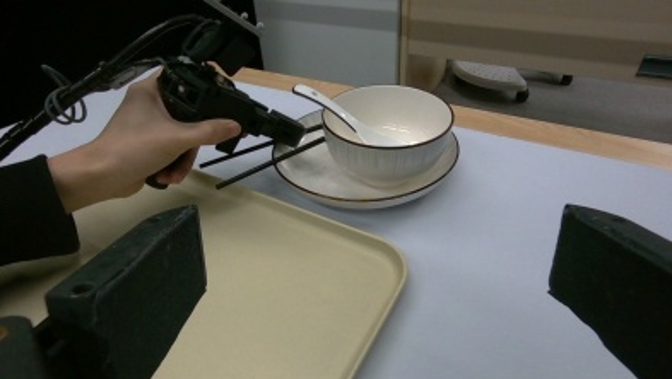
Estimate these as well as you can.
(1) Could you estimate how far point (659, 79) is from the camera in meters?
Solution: 1.112 metres
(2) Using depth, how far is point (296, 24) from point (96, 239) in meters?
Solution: 1.500 metres
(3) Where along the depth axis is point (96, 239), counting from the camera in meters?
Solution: 0.322 metres
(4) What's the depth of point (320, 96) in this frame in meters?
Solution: 0.338 metres
